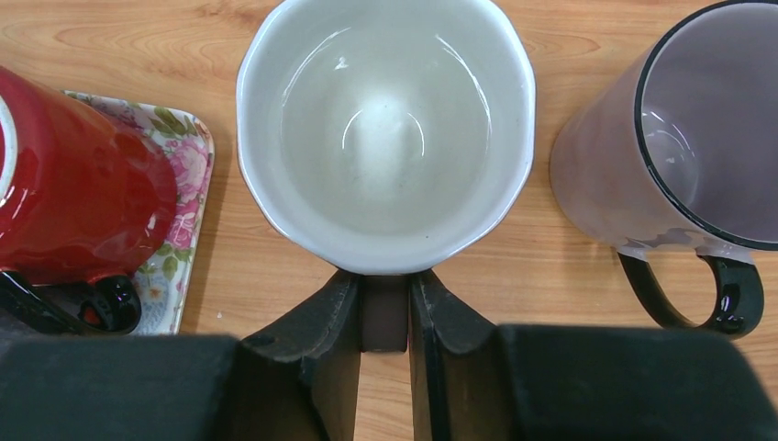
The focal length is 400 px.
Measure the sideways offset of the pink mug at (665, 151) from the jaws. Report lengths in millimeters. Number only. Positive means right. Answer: 158
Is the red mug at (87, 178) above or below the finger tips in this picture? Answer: above
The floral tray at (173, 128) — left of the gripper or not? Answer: yes
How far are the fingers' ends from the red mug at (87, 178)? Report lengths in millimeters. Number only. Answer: 116
